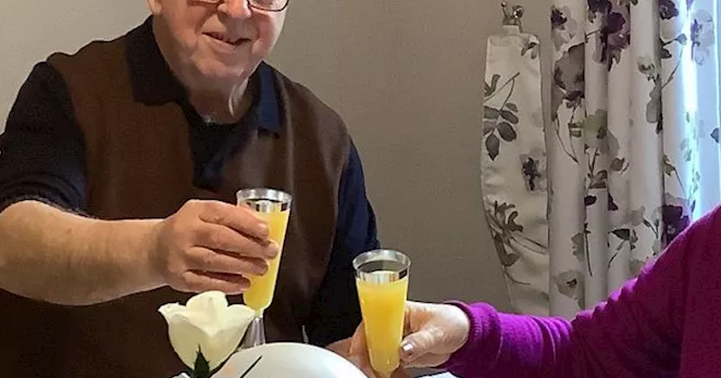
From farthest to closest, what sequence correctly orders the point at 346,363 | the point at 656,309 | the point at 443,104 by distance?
the point at 443,104 → the point at 656,309 → the point at 346,363

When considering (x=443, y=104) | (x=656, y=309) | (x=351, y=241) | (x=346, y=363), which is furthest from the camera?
(x=443, y=104)

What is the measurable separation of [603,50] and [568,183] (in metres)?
0.24

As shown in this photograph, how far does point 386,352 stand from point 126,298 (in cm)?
55

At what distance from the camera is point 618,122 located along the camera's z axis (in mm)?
2216

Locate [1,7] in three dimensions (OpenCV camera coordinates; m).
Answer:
(-0.63, -0.32, 2.41)

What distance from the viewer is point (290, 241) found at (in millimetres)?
2020

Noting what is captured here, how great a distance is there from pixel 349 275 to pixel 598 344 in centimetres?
44

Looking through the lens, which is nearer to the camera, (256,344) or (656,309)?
(256,344)

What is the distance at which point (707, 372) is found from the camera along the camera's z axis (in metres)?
1.64

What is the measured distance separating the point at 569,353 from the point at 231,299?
46 cm

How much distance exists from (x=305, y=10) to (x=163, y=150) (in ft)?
3.23

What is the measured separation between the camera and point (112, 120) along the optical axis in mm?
1958

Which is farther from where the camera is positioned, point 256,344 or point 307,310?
point 307,310

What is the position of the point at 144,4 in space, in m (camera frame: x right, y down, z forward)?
(-0.41, -0.35, 2.62)

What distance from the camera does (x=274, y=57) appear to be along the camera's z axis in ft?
9.37

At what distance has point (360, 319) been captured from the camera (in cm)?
207

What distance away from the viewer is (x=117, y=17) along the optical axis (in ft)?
8.48

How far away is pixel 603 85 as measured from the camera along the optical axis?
2.25 meters

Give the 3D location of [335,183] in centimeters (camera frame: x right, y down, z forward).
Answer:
(-4, -1, 207)

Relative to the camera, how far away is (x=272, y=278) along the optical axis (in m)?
1.51

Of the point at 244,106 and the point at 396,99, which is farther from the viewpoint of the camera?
the point at 396,99

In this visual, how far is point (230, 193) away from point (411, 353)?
0.46 metres
